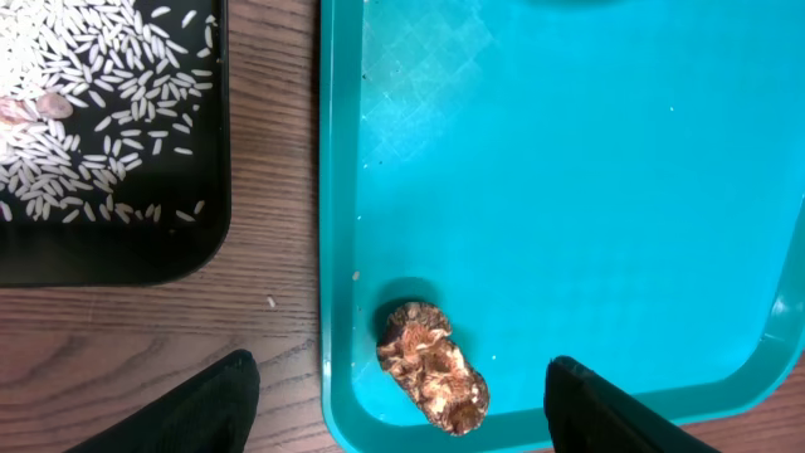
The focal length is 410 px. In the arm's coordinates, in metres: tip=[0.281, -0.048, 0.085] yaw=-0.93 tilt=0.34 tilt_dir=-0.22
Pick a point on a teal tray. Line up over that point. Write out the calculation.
Teal tray: at (562, 137)
Going straight down, the gripper lands at: (349, 258)
Gap right in the image: about 0.104 m
Gap up in the image: about 0.052 m
Image right, in the arm's axes = (cos(yaw), sin(yaw)) = (cos(-0.93), sin(-0.93)) = (0.598, -0.802)
Image up, in the arm's axes = (-sin(yaw), cos(yaw)) = (0.802, 0.598)
Move = gap right * image right + gap up * image up = 0.104 * (0.598, -0.802) + 0.052 * (0.802, 0.598) = (0.104, -0.052) m
New position = tip + move = (0.281, -0.048) + (0.104, -0.052) = (0.385, -0.100) m
Length of the move = sqrt(0.104^2 + (-0.052)^2) = 0.116 m
Lined up before moving (within 0.02 m)? 0.116 >= 0.02, so no
